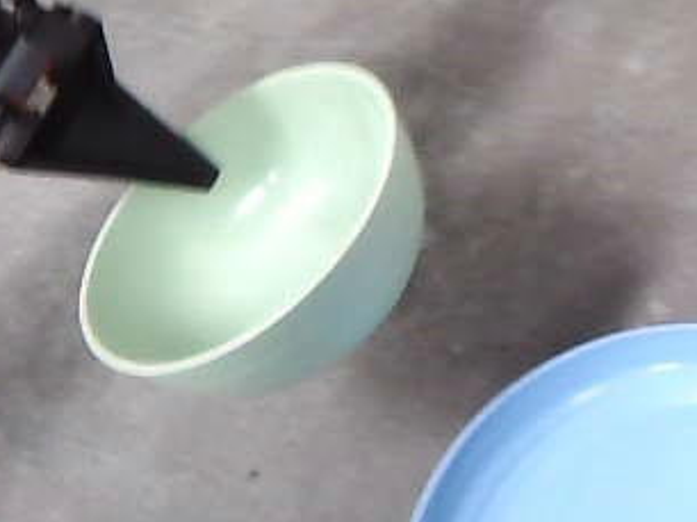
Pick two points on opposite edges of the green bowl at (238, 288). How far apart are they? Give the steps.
Real size ~ 12.3 cm
Opposite edges: (134, 375), (395, 114)
Size in the image = sqrt((395 - 134)**2 + (375 - 114)**2) = 369 px
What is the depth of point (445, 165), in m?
0.516
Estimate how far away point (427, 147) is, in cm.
52.6
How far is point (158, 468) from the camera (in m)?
0.465
